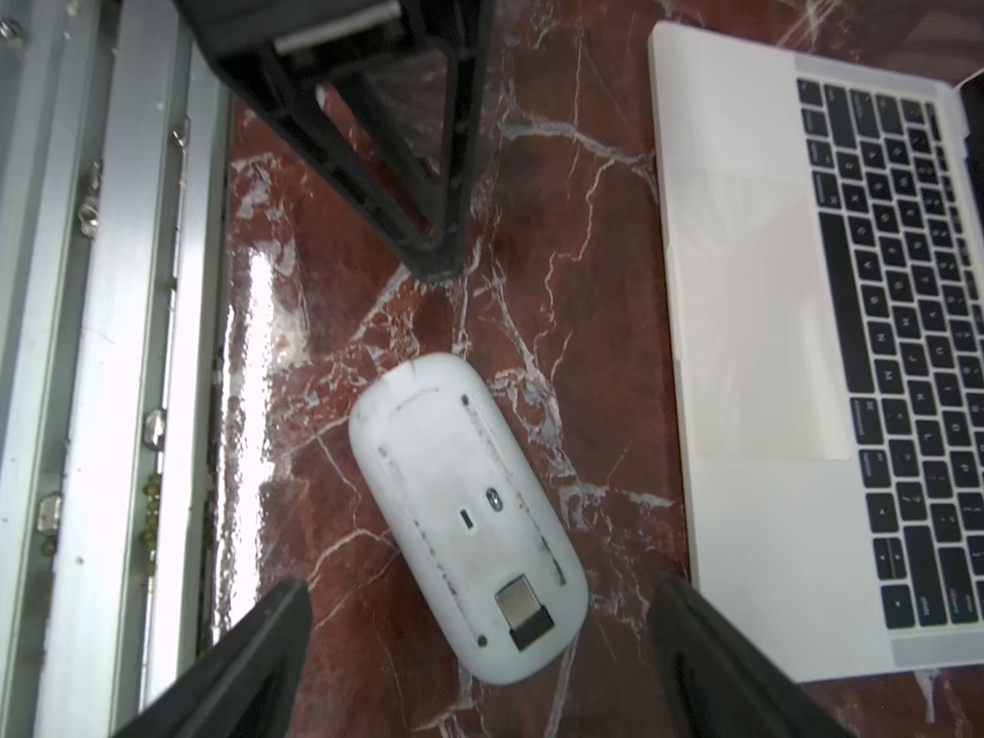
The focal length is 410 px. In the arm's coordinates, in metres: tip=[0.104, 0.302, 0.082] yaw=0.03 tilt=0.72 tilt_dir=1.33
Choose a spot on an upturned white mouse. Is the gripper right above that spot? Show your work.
Upturned white mouse: pixel (443, 461)
Spot straight below the gripper: (449, 556)
Offset right in the image ≈ -0.003 m
Offset up in the image ≈ 0.029 m
Image right, in the arm's axes = (cos(yaw), sin(yaw)) = (cos(0.03), sin(0.03)) = (1.000, 0.030)
Image up, in the arm's axes = (-sin(yaw), cos(yaw)) = (-0.030, 1.000)
Move = offset right × image right + offset up × image up = -0.003 × (1.000, 0.030) + 0.029 × (-0.030, 1.000) = (-0.004, 0.029) m
Target = tip + move = (0.104, 0.302) + (-0.004, 0.029) = (0.100, 0.331) m
Distance to move = √((-0.004)² + 0.029²) = 0.029 m
Lined up (within 0.02 m)? 0.029 ≥ 0.02, so no
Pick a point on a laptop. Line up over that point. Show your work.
Laptop: pixel (730, 321)
Spot straight below the gripper: (449, 556)
Offset right in the image ≈ 0.136 m
Offset up in the image ≈ 0.092 m
Image right, in the arm's axes = (cos(yaw), sin(yaw)) = (cos(0.03), sin(0.03)) = (1.000, 0.030)
Image up, in the arm's axes = (-sin(yaw), cos(yaw)) = (-0.030, 1.000)
Move = offset right × image right + offset up × image up = 0.136 × (1.000, 0.030) + 0.092 × (-0.030, 1.000) = (0.133, 0.096) m
Target = tip + move = (0.104, 0.302) + (0.133, 0.096) = (0.237, 0.398) m
Distance to move = √(0.133² + 0.096²) = 0.164 m
Already lined up (within 0.02 m)? 0.164 ≥ 0.02, so no
